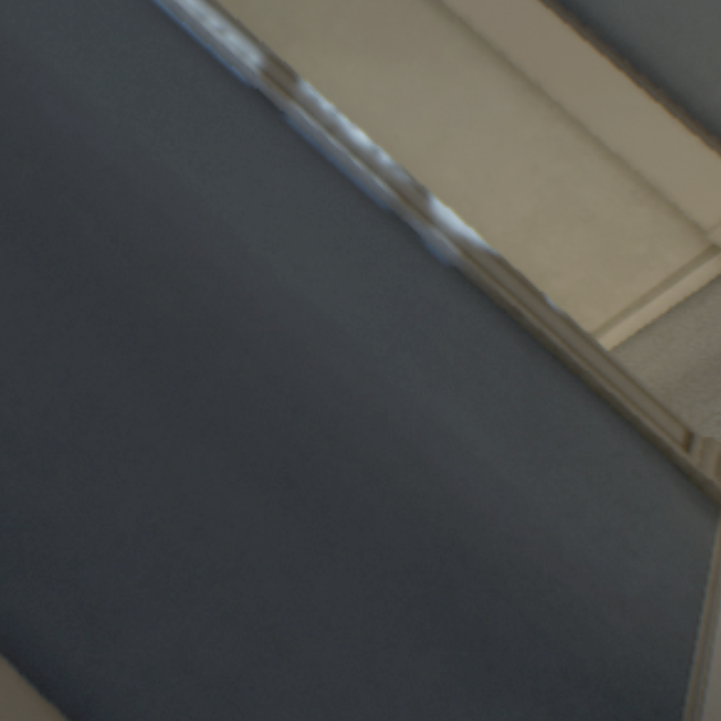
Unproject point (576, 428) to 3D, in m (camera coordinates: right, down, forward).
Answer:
(0.31, 0.10, 1.26)

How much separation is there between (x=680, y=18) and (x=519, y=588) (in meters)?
1.76

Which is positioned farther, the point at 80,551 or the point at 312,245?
the point at 312,245

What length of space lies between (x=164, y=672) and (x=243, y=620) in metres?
0.10

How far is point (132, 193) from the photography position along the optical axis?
3.30ft

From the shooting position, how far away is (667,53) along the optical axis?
7.34 ft

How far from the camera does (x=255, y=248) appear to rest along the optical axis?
108 cm

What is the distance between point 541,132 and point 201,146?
158cm

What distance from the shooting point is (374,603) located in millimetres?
875

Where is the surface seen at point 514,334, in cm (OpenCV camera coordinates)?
(23, -4, 131)

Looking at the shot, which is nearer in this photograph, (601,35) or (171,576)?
(171,576)

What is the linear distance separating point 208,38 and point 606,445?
0.90 metres

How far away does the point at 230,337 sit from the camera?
0.97m

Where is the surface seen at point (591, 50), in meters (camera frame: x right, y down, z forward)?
(0.59, -0.82, 2.20)

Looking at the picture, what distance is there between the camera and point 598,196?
8.23 feet

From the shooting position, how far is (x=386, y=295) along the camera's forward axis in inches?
46.6

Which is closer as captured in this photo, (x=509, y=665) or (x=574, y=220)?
(x=509, y=665)

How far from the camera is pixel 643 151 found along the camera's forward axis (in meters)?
2.29

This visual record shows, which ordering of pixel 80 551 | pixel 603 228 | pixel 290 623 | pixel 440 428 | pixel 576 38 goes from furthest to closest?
pixel 603 228, pixel 576 38, pixel 440 428, pixel 290 623, pixel 80 551

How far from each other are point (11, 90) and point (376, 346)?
0.60 m

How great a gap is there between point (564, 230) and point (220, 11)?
155 cm

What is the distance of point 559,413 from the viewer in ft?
4.12

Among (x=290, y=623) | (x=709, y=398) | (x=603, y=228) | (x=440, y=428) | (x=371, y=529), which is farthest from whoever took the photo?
(x=603, y=228)
